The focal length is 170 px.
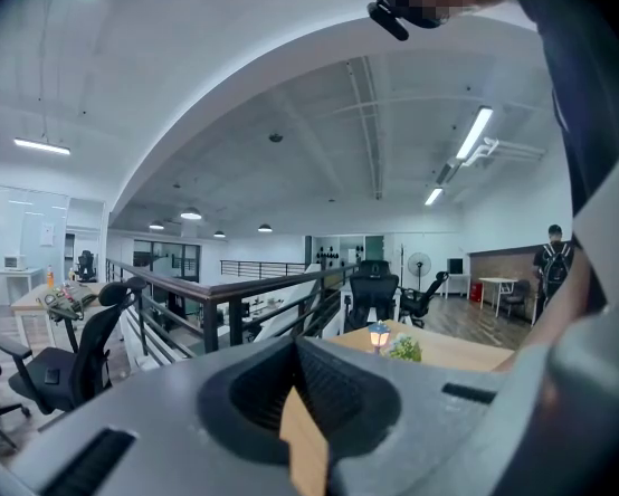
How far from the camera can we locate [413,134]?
8.376 ft

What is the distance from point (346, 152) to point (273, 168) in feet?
5.987

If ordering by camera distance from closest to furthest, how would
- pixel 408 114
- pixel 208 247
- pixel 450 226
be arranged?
pixel 408 114, pixel 450 226, pixel 208 247

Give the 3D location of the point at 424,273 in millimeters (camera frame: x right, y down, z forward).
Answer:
(3533, 749, 4670)

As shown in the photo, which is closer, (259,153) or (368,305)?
(368,305)

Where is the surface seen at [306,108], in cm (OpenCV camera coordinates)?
(-0.8, -221.9, 225.5)

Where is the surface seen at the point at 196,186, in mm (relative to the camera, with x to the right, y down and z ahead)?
(-3456, -1952, 4376)

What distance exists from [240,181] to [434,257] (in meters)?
6.282

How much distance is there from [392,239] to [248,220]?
5.262 metres

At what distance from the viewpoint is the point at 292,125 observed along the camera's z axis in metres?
2.603

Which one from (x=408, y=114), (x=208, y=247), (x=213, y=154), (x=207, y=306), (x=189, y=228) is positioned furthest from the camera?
(x=208, y=247)

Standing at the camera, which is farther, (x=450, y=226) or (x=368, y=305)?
(x=450, y=226)

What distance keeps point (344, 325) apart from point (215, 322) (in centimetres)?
189.0

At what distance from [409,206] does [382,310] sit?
4.804 meters

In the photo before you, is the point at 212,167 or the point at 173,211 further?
the point at 173,211

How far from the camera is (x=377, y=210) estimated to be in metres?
5.268

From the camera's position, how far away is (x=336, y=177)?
4.521 m

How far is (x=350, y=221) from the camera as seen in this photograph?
546.6 cm

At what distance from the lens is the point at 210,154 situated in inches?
123.13

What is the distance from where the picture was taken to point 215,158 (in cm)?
328.1

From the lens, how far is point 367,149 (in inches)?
128.54

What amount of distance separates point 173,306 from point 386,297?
27.380 feet

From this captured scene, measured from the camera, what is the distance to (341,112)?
2.315m
